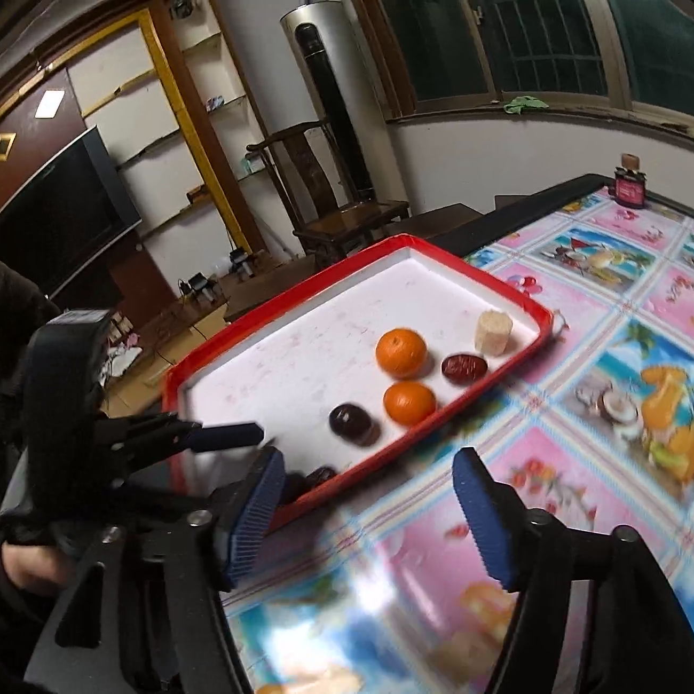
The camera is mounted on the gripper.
object width the tangerine near (400, 350) - 3.5 cm
farther from viewpoint the tray vs the tangerine near (400, 350) - The tray
the red date near (463, 369) → the tray near (299, 355) length - 14.9 cm
